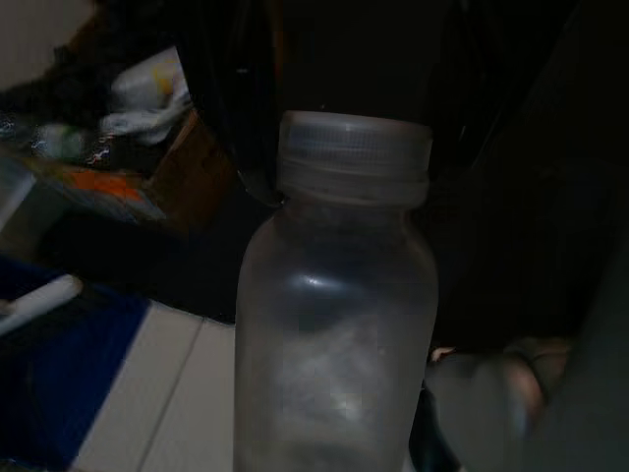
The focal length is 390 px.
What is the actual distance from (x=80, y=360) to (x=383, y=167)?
0.562m

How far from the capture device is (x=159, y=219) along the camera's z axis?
51.4cm

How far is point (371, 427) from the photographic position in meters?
0.111

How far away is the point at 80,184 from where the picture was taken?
0.480 metres

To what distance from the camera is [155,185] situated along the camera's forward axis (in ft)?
1.387

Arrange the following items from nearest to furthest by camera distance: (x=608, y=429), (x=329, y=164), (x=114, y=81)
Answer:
(x=329, y=164)
(x=608, y=429)
(x=114, y=81)

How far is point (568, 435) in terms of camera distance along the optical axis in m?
0.153

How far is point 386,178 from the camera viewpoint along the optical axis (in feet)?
0.263

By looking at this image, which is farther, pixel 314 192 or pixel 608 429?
pixel 608 429

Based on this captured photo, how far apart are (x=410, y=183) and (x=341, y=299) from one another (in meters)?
0.030

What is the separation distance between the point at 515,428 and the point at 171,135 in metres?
0.422

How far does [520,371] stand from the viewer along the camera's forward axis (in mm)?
193

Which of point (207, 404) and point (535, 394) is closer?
point (535, 394)

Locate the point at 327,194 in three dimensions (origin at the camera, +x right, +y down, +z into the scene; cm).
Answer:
(0.2, -1.0, 8.2)

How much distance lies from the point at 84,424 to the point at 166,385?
0.108 m

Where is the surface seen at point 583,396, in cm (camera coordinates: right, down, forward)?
(10.2, 6.0, 15.1)

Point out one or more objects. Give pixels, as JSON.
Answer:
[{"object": "clear bottle", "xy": [334, 315]}]

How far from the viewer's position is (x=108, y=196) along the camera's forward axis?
489 millimetres
